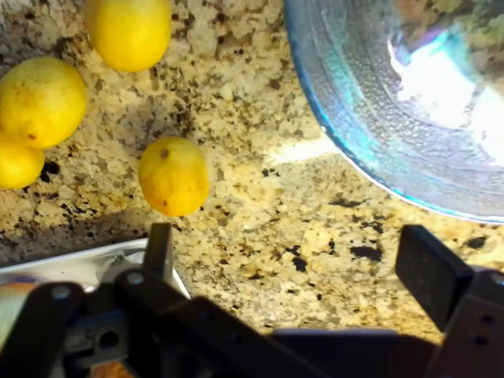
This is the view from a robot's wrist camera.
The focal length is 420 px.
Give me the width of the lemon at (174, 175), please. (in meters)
0.056 meters
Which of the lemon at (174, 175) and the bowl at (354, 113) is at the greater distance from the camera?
The lemon, it's more distant.
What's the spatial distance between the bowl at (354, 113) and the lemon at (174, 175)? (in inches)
About 5.4 inches, straight-line.
